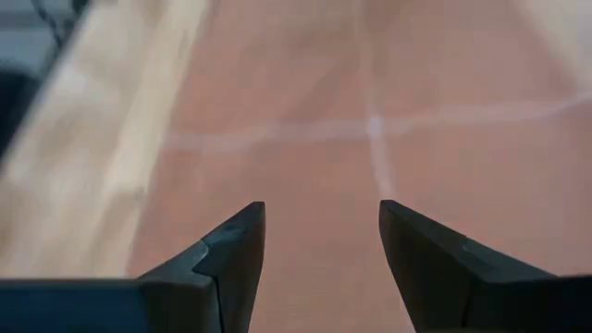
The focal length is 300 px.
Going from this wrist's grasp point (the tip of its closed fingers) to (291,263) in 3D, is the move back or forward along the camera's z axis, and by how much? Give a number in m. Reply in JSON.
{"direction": "forward", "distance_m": 0.093}

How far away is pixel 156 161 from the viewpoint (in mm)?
253

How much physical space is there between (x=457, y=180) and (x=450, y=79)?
0.110m

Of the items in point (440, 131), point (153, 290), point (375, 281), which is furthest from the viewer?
point (440, 131)

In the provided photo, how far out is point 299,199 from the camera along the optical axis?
0.226 metres

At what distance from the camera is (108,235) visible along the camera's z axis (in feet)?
0.729

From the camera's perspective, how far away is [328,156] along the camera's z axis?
0.244 m

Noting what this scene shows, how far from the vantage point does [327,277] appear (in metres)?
0.196

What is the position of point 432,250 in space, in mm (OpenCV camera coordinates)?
(33, 20, 72)

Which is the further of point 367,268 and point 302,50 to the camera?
point 302,50

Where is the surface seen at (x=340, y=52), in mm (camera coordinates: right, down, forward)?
(45, -119, 309)

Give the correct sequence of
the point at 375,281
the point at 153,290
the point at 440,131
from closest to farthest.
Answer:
the point at 153,290, the point at 375,281, the point at 440,131

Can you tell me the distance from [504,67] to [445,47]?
2.26 inches

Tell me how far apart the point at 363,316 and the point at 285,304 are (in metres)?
0.049

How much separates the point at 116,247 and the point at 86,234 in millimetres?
28

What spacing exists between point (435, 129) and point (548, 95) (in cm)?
11.3

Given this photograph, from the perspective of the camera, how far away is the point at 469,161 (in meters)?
0.234

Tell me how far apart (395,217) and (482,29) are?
32.3 cm

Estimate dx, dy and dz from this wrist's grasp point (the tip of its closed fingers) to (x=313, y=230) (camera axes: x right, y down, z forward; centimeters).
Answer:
(0.1, 2.6, 10.4)

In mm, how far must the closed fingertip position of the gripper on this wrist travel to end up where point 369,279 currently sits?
106

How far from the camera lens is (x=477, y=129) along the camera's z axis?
249 millimetres

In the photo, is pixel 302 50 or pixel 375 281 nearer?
pixel 375 281

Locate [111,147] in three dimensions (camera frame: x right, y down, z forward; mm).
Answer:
(-165, -18, 265)

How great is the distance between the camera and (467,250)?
0.069 metres

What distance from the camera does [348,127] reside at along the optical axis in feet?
0.847

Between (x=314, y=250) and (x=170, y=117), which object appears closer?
(x=314, y=250)

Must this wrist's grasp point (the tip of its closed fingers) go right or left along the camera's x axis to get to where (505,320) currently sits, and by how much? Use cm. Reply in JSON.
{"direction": "right", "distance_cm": 2.6}
